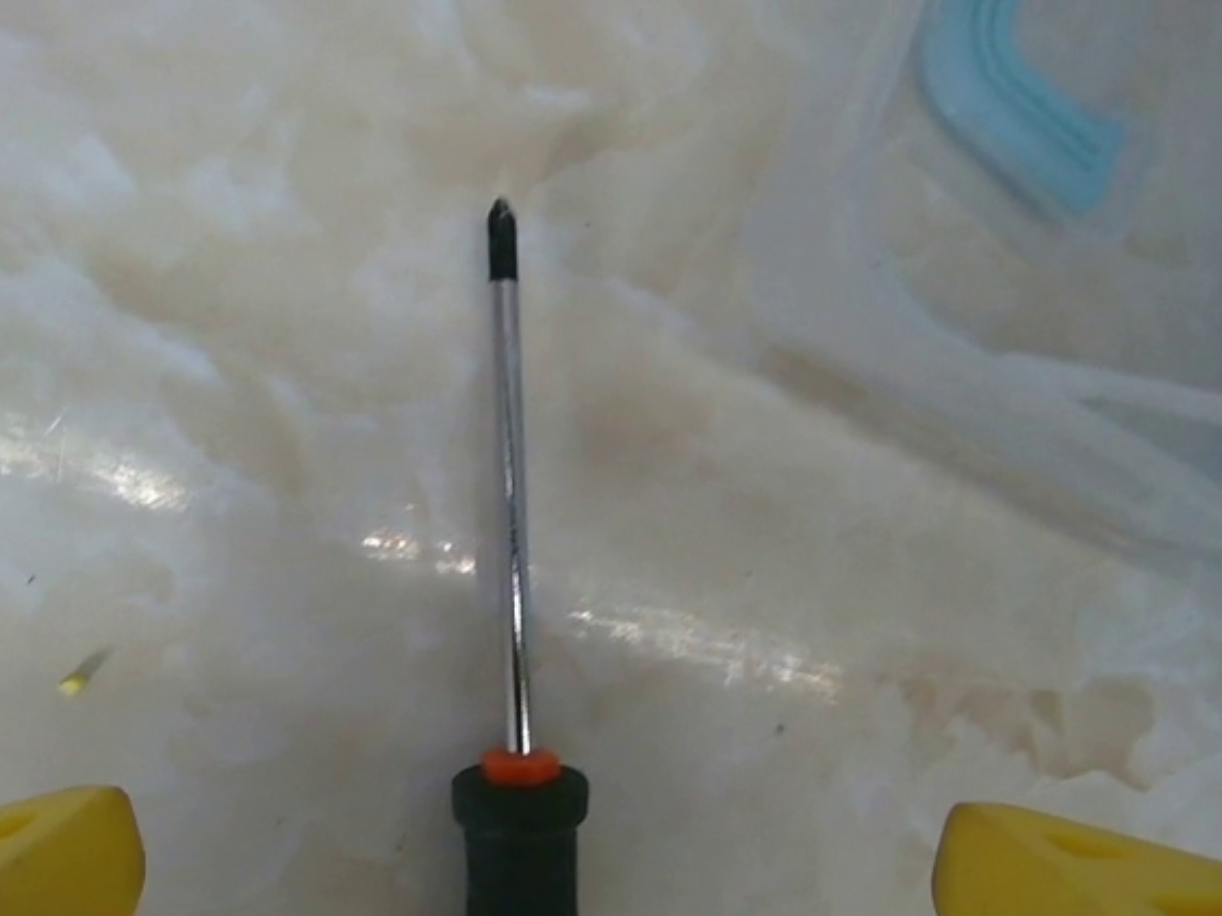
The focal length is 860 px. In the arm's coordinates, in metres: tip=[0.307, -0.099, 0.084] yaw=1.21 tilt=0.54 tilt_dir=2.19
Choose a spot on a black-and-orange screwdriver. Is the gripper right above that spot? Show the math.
Black-and-orange screwdriver: at (519, 804)
Spot straight below the gripper: (420, 704)
Offset right in the picture ≈ 0.013 m
Offset up in the picture ≈ -0.013 m
Picture right, in the arm's axes = (cos(yaw), sin(yaw)) = (cos(1.21), sin(1.21)) = (0.353, 0.936)
Picture up, in the arm's axes = (-sin(yaw), cos(yaw)) = (-0.936, 0.353)
Move = offset right × picture right + offset up × picture up = 0.013 × (0.353, 0.936) + (-0.013) × (-0.936, 0.353) = (0.017, 0.008) m
New position = tip + move = (0.307, -0.099) + (0.017, 0.008) = (0.324, -0.091) m
Length of the move = √(0.017² + 0.008²) = 0.019 m
Lined up (within 0.02 m)? 0.019 < 0.02, so yes
